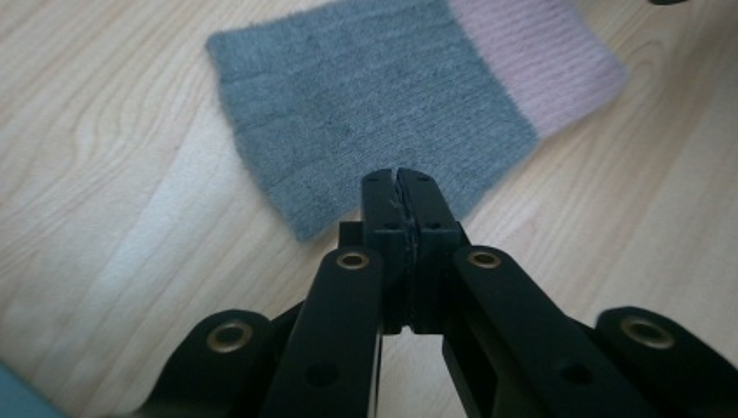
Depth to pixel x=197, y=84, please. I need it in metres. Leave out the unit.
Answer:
0.15
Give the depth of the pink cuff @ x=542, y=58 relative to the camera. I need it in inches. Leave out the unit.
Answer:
6
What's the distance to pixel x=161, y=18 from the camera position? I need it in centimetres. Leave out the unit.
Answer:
16
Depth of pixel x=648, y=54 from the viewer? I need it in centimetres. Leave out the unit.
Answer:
18
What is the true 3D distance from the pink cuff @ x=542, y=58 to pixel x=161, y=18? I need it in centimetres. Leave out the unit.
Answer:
16
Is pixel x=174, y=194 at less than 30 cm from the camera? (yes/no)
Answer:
Yes
